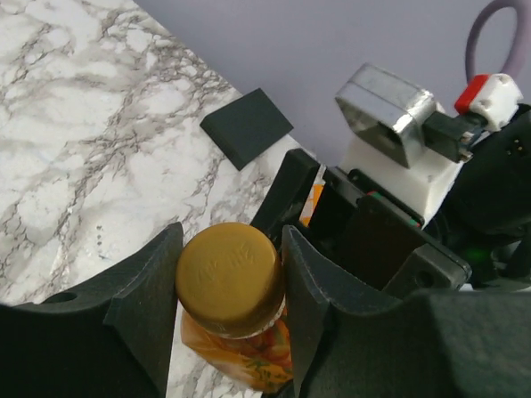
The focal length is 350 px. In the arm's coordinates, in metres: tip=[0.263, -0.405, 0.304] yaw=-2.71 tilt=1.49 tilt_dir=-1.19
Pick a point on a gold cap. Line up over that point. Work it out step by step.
Gold cap: pixel (229, 281)
Spot straight below the gripper: (95, 343)
Error right in the picture ≈ -0.006 m (measured in the arm's xy plane; from this camera angle, the point appears right of the landing spot)
Error up in the picture ≈ -0.025 m (measured in the arm's xy plane; from this camera angle, the point appears above the landing spot)
Picture right, in the arm's axes = (cos(yaw), sin(yaw)) = (cos(-2.71), sin(-2.71)) = (-0.908, -0.418)
Picture up, in the arm's axes = (-sin(yaw), cos(yaw)) = (0.418, -0.908)
Move = error right × picture right + error up × picture up = -0.006 × (-0.908, -0.418) + (-0.025) × (0.418, -0.908) = (-0.005, 0.025) m
New position = tip + move = (0.263, -0.405) + (-0.005, 0.025) = (0.258, -0.380) m
Length of the move = √((-0.005)² + 0.025²) = 0.025 m
Lined up before moving (within 0.02 m)? 0.025 ≥ 0.02, so no
